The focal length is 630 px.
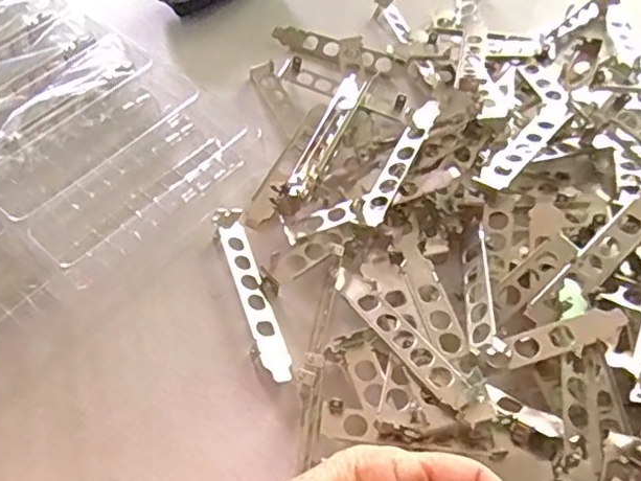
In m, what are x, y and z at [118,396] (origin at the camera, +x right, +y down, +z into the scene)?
(-0.118, 0.092, 0.360)

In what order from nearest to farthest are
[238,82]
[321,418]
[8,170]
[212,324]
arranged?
[321,418] < [212,324] < [8,170] < [238,82]

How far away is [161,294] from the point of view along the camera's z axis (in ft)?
1.314

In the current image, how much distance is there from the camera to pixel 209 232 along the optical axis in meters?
0.424

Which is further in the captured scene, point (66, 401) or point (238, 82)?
point (238, 82)

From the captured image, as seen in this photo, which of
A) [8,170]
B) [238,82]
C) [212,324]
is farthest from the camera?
[238,82]

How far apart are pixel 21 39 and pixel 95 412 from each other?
317mm

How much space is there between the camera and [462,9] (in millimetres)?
560

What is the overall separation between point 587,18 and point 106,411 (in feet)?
1.614

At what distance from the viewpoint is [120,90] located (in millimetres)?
474

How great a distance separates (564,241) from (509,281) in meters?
0.042

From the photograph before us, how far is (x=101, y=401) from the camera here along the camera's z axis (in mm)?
359

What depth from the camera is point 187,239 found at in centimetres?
42.2

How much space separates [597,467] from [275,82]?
13.65 inches

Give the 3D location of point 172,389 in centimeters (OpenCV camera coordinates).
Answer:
(-8.7, 8.7, 36.2)

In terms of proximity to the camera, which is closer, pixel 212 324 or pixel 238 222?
pixel 212 324

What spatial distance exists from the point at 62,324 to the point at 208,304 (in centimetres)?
9.1

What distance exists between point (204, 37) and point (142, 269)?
0.243 m

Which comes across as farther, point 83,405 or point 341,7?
point 341,7

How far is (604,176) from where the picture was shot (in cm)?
45.6

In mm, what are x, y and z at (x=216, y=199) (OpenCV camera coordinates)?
(-73, -29, 439)

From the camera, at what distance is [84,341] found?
0.377 meters

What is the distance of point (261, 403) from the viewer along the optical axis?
14.14 inches
